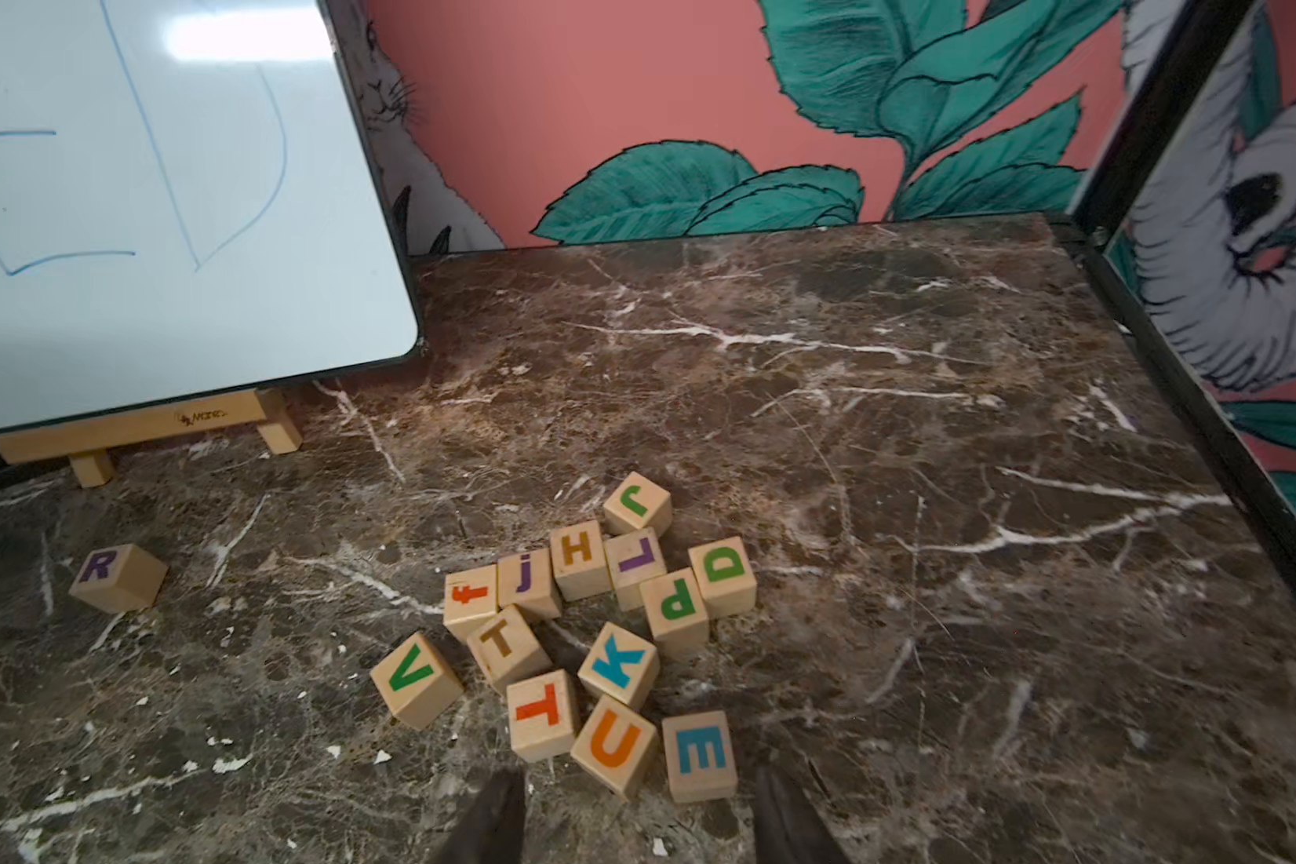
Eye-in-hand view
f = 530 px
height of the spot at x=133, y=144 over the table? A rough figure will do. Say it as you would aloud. one hundred eighty-one millimetres
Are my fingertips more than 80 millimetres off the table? yes
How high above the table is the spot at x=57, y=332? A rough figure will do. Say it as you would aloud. one hundred one millimetres
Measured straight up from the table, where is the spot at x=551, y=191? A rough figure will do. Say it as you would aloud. twenty-nine millimetres
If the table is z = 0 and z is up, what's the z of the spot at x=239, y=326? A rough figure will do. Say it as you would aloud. eighty-seven millimetres
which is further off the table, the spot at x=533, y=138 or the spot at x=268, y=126 the spot at x=268, y=126
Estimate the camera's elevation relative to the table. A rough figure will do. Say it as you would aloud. two hundred eighty-seven millimetres
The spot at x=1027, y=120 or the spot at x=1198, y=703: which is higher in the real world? the spot at x=1027, y=120
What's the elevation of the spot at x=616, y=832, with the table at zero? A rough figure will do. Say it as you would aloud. zero millimetres
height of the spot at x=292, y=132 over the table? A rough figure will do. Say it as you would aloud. one hundred seventy-three millimetres
